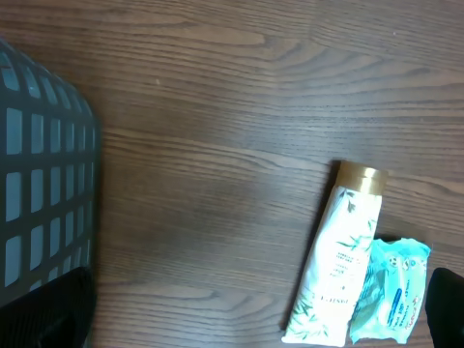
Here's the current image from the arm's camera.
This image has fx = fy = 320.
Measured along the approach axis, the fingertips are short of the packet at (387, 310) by 16.2 centimetres.
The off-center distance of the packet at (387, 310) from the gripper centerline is 13.8 centimetres to the right.
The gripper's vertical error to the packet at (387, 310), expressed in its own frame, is 20.2 centimetres down.
